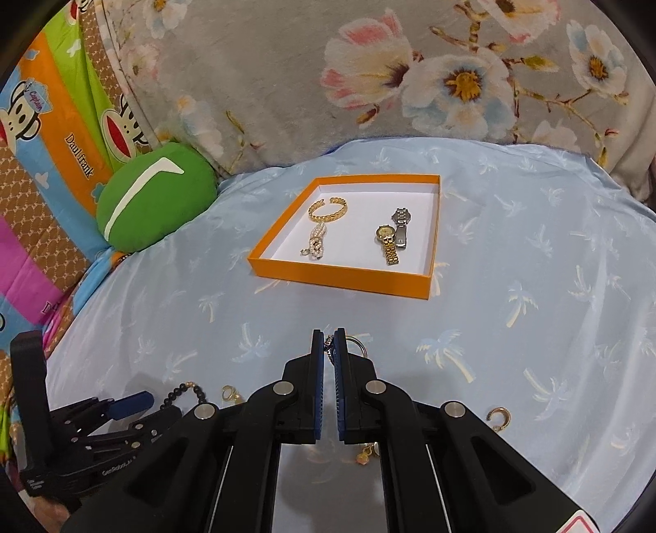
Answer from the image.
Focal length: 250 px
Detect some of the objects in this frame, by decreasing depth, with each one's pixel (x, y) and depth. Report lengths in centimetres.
- green pillow: [161, 190]; 49.1 cm
- silver wristwatch: [401, 217]; 31.1 cm
- orange box: [353, 259]; 29.0 cm
- gold wristwatch: [385, 234]; 28.8 cm
- black bead bracelet: [177, 392]; 19.9 cm
- gold jewelry piece: [229, 393]; 19.2 cm
- gold jewelry piece: [368, 449]; 13.9 cm

